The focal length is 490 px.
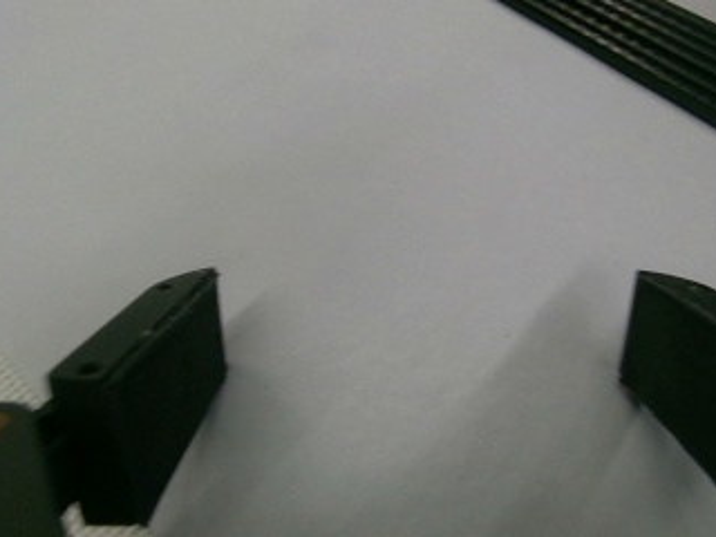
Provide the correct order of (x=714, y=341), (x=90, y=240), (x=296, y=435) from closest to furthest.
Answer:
(x=714, y=341)
(x=296, y=435)
(x=90, y=240)

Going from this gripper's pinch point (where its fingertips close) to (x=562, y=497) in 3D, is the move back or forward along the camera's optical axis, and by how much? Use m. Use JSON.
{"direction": "back", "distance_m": 0.025}

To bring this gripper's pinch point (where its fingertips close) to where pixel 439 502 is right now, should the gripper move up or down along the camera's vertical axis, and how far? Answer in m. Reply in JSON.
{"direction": "down", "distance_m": 0.036}

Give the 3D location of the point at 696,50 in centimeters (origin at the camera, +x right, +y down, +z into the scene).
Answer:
(9.8, -6.3, 13.5)

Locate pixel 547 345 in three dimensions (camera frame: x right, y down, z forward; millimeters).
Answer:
(40, 16, 101)

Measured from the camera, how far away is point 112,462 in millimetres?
62

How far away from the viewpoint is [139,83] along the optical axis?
0.140 meters

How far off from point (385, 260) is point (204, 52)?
8.7 centimetres

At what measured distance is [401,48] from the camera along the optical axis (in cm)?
14.3

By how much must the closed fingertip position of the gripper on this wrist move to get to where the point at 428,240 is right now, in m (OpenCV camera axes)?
(0.002, -0.014, 0.001)

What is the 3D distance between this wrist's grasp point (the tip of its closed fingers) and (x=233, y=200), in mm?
52

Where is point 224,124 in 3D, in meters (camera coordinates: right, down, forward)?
(-0.036, -0.039, 0.132)

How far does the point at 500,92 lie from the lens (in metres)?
0.134

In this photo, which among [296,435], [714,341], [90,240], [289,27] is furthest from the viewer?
[289,27]

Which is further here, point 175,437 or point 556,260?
point 556,260

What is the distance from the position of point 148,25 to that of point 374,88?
74mm

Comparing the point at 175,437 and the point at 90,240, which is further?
the point at 90,240

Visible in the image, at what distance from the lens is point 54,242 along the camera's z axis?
117mm

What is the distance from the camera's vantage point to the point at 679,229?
0.113 metres

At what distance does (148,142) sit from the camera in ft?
0.427

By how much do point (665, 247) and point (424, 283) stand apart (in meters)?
0.058

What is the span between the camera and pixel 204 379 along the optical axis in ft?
0.271

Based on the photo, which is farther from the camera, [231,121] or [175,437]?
[231,121]

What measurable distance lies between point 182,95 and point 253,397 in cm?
8.8

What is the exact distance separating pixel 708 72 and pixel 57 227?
0.580 ft

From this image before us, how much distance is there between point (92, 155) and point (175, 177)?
2.4 centimetres

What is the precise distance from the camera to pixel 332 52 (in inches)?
5.63
